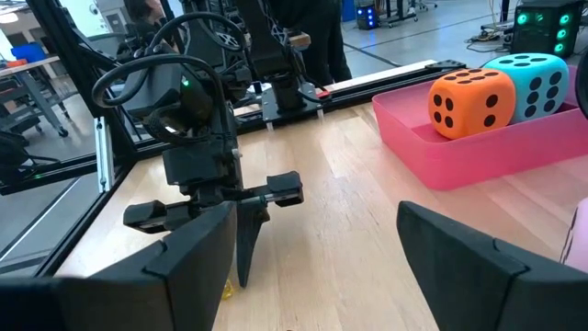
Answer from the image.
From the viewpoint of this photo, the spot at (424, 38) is 4056 millimetres away.
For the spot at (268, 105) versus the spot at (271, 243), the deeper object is the spot at (268, 105).
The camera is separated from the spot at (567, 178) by 311 millimetres.
